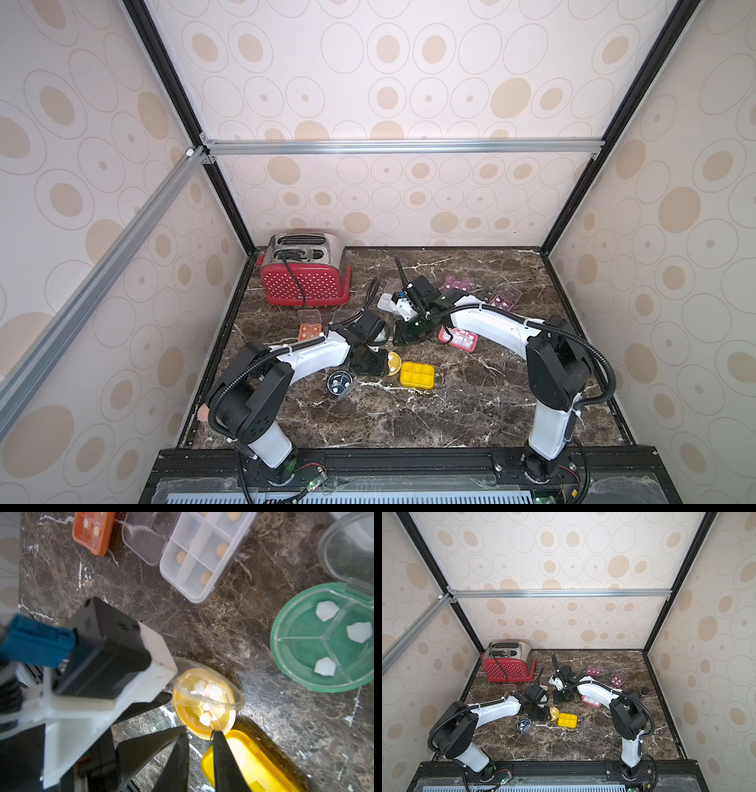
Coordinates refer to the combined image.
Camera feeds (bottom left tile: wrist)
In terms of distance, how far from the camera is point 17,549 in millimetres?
400

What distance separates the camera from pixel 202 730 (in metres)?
0.174

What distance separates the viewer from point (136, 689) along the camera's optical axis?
0.265ft

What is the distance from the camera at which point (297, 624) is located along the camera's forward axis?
122mm

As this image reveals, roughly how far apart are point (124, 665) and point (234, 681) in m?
0.125

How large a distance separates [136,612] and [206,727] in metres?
0.164

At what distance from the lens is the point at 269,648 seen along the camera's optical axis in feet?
0.465

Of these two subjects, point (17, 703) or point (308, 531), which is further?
point (308, 531)

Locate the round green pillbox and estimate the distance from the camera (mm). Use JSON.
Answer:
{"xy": [334, 638], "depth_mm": 112}

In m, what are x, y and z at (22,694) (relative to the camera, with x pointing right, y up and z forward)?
(-0.068, -0.016, 0.072)

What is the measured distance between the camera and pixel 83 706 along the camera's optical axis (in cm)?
7.1

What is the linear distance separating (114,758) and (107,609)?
0.089m

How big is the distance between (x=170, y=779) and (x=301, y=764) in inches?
5.87

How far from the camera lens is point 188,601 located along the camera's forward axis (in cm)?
17.8

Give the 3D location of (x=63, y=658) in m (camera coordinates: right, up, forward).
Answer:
(-0.047, -0.003, 0.065)

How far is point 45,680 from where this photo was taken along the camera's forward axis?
6.8 cm

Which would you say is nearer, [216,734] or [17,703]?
[17,703]

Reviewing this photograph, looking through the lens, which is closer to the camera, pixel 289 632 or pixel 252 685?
pixel 289 632
